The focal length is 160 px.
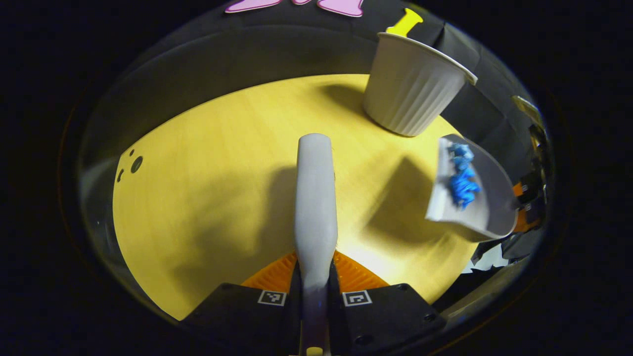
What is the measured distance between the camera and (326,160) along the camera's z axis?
13.0 centimetres

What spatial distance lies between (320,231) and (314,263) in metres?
0.027

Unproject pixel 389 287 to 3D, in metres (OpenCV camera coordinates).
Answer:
(0.043, 0.070, 0.065)

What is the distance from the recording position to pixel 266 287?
74 mm

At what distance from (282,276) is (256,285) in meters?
0.021

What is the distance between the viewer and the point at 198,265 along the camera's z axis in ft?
0.410

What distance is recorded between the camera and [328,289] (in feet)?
0.283

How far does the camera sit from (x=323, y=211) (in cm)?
11.0

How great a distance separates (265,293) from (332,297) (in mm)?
39

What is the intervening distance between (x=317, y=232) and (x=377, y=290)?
61 millimetres

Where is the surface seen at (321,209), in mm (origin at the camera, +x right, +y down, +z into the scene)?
(4, 23, 110)

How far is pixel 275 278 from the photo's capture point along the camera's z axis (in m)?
0.086

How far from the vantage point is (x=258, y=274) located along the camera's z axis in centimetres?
8.9

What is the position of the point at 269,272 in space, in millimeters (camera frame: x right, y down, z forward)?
(-34, 75, 94)

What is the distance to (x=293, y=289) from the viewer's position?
0.076 metres

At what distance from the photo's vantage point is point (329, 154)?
13.4 cm

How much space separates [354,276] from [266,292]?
6.1 centimetres
